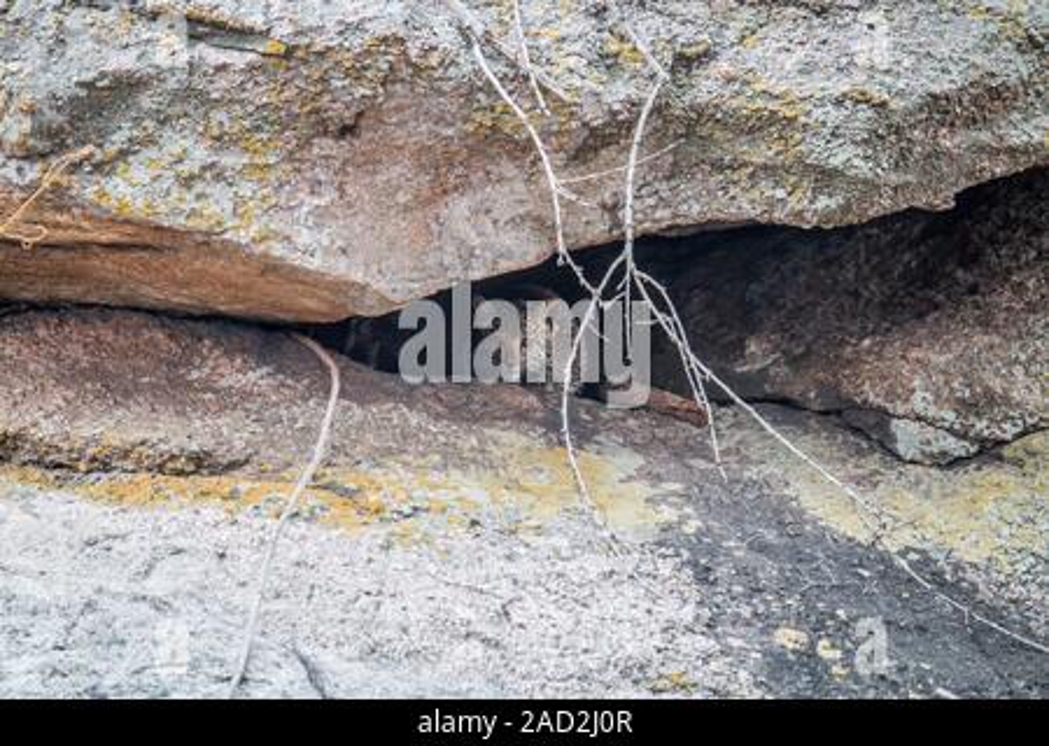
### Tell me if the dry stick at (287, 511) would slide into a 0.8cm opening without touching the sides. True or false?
False

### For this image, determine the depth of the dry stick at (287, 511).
Depth: 3482mm.

